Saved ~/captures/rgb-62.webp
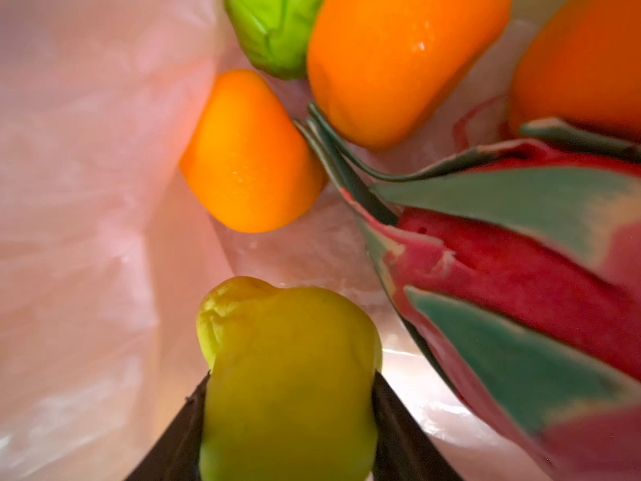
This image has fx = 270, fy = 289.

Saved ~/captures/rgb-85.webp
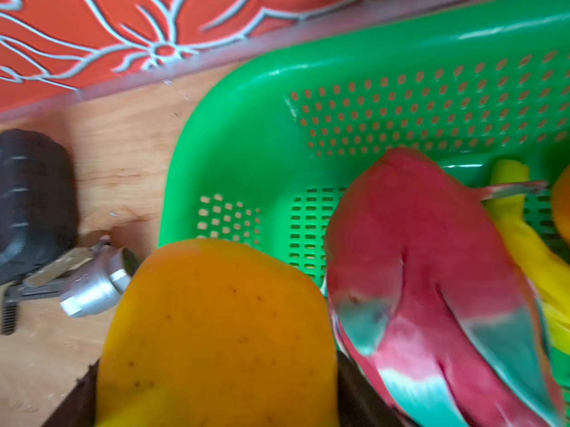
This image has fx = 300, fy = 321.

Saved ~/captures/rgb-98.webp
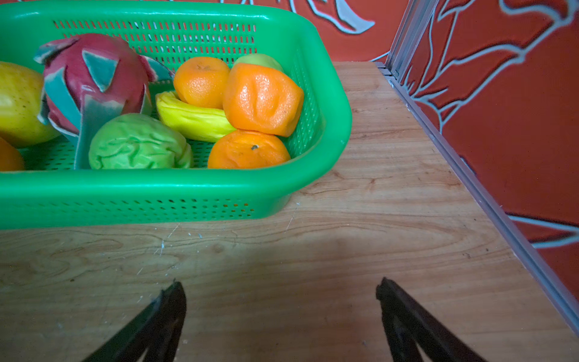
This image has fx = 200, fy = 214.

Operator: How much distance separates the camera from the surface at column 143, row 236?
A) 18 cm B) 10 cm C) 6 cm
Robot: A) 18 cm
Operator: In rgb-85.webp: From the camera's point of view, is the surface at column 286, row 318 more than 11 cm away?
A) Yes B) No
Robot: B) No
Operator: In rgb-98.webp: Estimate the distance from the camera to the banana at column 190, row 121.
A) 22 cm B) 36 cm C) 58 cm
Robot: A) 22 cm
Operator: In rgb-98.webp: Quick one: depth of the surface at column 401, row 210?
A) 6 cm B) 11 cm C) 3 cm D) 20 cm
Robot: D) 20 cm
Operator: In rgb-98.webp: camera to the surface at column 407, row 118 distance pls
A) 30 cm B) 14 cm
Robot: A) 30 cm
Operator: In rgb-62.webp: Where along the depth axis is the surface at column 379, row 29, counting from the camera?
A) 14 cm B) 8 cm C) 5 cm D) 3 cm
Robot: B) 8 cm
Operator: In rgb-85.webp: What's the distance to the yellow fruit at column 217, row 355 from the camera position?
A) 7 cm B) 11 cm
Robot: A) 7 cm
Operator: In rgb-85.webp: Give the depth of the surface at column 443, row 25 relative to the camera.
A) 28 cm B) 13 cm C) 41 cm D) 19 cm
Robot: B) 13 cm
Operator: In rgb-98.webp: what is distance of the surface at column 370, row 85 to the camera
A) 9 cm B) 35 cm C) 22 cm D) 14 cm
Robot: B) 35 cm
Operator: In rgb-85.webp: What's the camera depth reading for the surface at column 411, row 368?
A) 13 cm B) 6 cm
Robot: A) 13 cm
